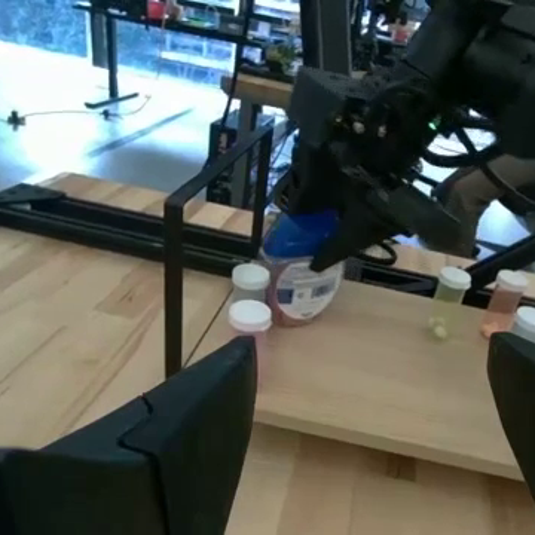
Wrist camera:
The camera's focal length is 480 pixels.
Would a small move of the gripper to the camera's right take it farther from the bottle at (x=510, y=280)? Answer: no
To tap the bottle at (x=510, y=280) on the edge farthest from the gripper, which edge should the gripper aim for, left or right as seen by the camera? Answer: right
